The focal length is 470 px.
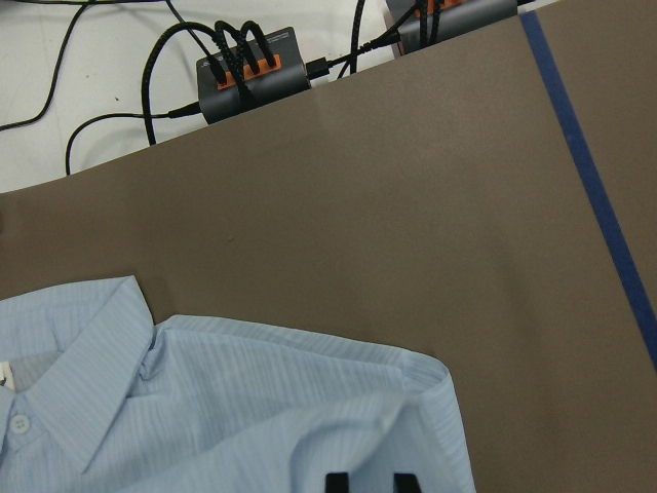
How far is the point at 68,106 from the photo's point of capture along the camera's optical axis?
463 millimetres

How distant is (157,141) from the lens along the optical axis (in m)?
0.438

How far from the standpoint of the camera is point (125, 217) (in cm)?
31.7

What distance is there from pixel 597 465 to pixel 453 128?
20.3cm

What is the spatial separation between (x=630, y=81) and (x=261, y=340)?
0.879ft

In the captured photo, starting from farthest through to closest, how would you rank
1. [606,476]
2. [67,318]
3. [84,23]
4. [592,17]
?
1. [84,23]
2. [67,318]
3. [592,17]
4. [606,476]

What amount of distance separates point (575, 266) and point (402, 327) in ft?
0.336

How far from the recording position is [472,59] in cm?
29.6

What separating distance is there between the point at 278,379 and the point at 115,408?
10.5cm

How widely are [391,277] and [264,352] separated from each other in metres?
0.089

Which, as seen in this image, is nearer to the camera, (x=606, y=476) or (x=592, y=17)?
(x=606, y=476)

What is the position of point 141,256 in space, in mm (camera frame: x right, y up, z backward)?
(-124, -7, -311)

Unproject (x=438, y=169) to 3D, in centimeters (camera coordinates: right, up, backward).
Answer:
(6.6, 4.6, -28.9)

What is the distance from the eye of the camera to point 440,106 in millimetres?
295

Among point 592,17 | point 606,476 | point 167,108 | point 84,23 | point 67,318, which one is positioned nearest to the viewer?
point 606,476

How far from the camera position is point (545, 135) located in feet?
0.924

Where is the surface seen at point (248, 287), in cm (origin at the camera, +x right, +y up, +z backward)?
(-5.1, -2.6, -29.7)

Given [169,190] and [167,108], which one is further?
[167,108]

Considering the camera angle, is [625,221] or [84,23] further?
[84,23]

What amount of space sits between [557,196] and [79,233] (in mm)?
305

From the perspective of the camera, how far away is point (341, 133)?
0.993 ft

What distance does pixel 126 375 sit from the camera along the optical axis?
295 millimetres

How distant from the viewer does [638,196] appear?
26.7 centimetres
